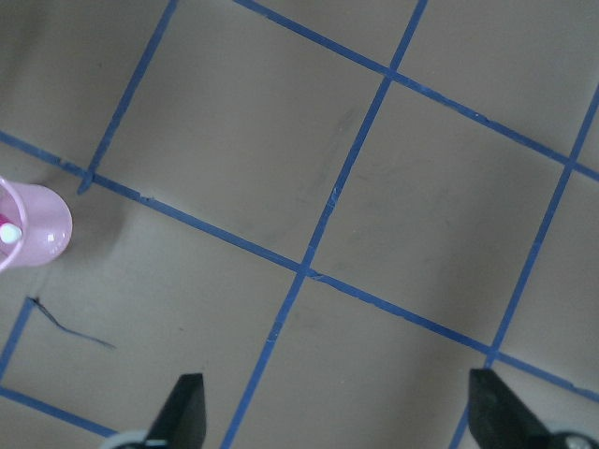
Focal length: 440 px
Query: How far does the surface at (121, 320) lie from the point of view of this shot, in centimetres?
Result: 45.8
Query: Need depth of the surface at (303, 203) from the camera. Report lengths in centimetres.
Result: 47.7
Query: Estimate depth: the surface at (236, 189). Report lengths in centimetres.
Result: 46.9
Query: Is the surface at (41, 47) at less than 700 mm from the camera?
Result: yes
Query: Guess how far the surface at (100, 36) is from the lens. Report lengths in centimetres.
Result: 45.6
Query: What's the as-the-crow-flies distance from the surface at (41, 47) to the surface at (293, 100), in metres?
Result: 0.267
